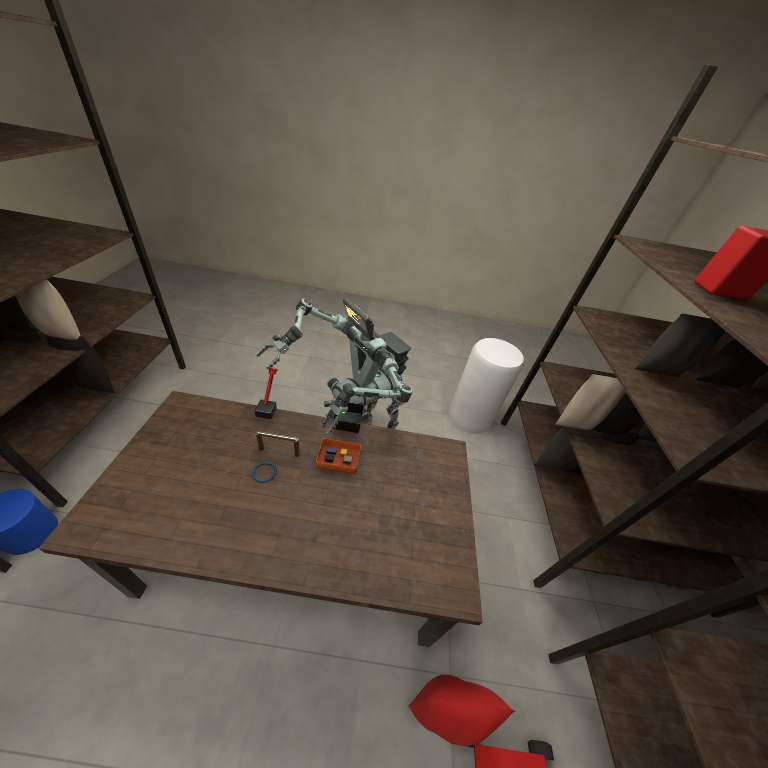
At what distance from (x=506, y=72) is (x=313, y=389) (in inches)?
139.96

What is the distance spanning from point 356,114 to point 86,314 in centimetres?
317.6

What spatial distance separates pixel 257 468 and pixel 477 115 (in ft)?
12.903

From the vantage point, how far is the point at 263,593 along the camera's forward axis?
2008 mm

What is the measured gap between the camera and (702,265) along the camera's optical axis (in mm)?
1839

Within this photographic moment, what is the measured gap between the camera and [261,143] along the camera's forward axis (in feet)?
12.308

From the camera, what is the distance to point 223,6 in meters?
3.072

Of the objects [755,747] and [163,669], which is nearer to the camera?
[755,747]

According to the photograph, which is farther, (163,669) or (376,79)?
(376,79)

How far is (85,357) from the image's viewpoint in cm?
221.3

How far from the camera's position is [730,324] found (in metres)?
1.298

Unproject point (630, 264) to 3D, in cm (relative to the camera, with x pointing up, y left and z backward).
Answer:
(150.6, -310.6, -418.5)

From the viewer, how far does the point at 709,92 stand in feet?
10.181

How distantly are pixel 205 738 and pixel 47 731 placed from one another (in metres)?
0.698

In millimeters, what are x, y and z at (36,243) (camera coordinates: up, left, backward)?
(895, 2214, -2116)

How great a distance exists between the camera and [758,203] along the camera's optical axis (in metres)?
2.981

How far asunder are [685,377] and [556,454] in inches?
33.55

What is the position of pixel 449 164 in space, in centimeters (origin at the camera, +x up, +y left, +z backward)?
(244.0, -72.8, -369.3)

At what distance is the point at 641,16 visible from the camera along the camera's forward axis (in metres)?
2.845

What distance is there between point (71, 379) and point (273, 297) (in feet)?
8.372

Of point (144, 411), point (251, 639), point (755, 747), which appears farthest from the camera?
point (144, 411)

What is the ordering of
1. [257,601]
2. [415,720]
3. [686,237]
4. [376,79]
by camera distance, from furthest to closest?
[686,237]
[376,79]
[257,601]
[415,720]

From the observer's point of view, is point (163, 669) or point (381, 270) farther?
point (381, 270)
